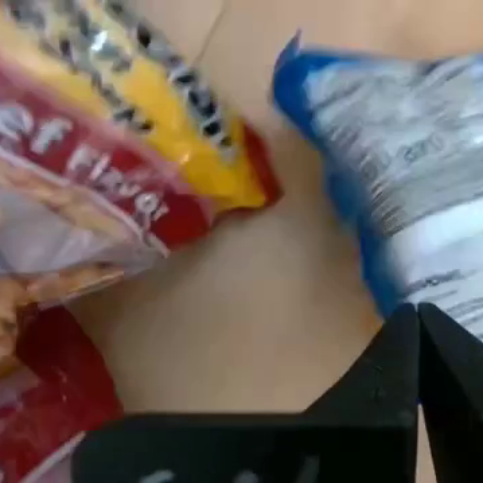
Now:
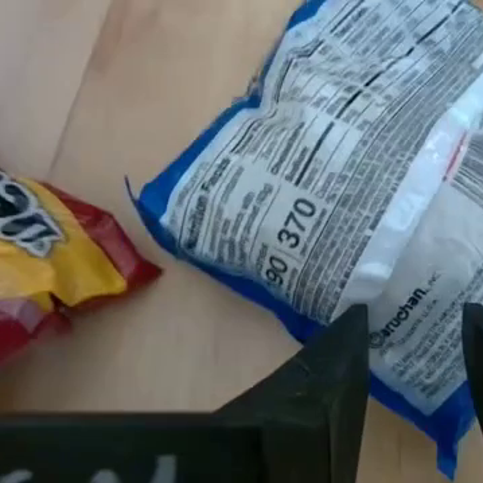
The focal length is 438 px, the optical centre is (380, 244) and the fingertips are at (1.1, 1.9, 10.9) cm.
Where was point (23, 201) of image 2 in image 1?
[213, 106]
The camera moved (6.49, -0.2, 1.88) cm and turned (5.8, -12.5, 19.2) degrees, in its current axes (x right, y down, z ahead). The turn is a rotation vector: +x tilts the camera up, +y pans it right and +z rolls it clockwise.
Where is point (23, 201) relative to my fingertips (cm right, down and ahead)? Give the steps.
In image 1: (213, 106)
Lens distortion: small
Without the rotation = (213, 106) rotated by (-5.8, 12.5, -19.2) degrees = (291, 202)
Disparity in x = 291 - 23 = 268 px
Pixels from centre = 291 - 380 = -89 px
Depth = (focal length × move right - pixels from centre × move ahead) / disparity = (438 × 6.49 - (-89) × 1.88) / 268 = (2842.62 - (-167.32)) / 268 = 3009.94 / 268 = 11.2 cm
Right of the camera = (x - centre x) × depth / focal length = (23 - 380) × 11.2 / 438 = -9.1 cm
Down from the camera = (y - centre y) × depth / focal length = (201 - 244) × 11.2 / 438 = -1.1 cm
From the fingertips = (right, down, depth) - fingertips = (-9.1, -1.1, 11.2) - (1.1, 1.9, 10.9) = (-10.2, -3.0, 0.3) cm
Between the fingers? no
